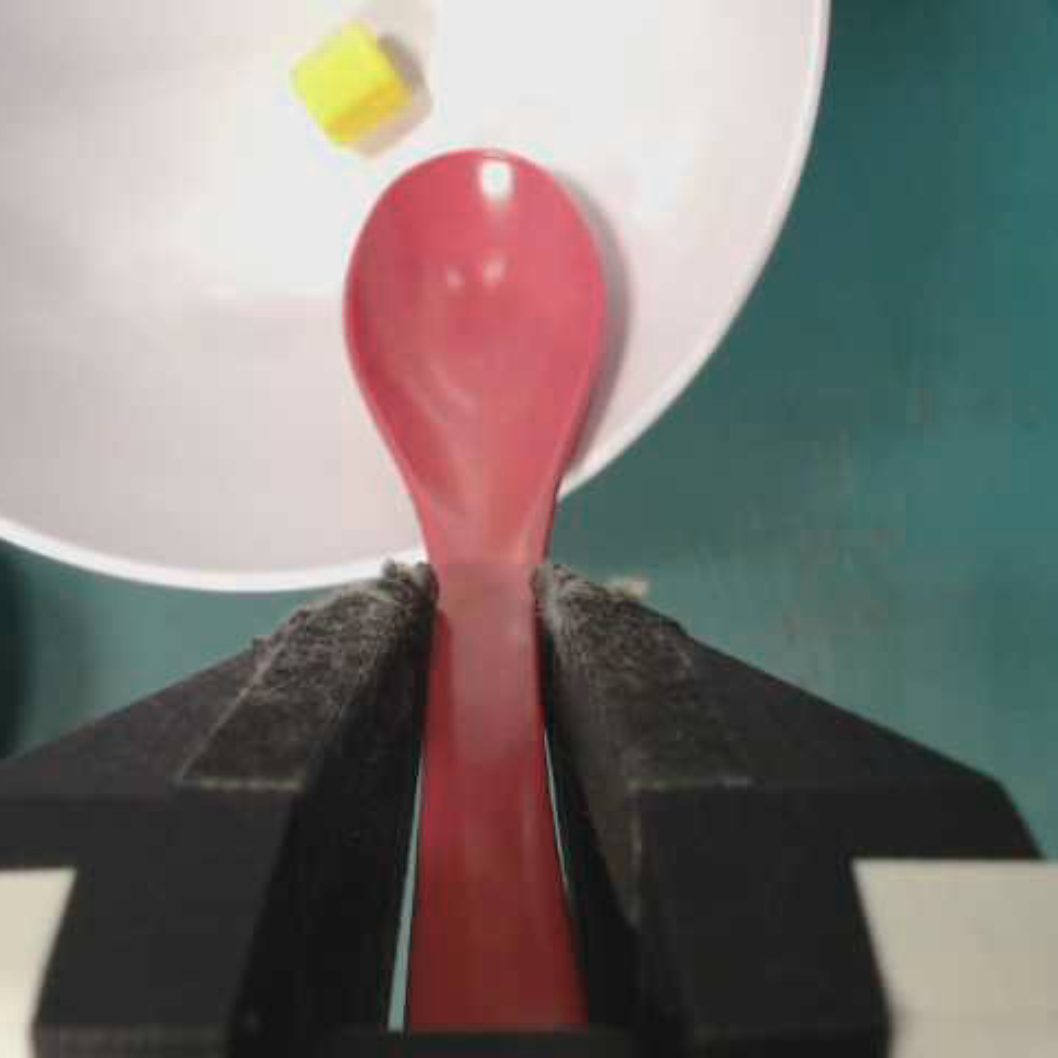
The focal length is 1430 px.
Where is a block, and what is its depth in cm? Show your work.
Position in the image: (353, 84)
Endpoints: (320, 44), (378, 124)
Span in pixels = √((378 - 320)² + (124 - 44)²) = 99 px
Physical span ≈ 1.6 cm
Depth = focal length × physical span / span in pixels = 1430 × 1.6 / 99 = 23.1 cm
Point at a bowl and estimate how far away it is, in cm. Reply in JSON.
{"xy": [80, 331], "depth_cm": 23.1}
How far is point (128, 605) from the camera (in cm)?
27.9
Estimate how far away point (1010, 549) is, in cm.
28.2
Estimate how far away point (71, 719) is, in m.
0.284
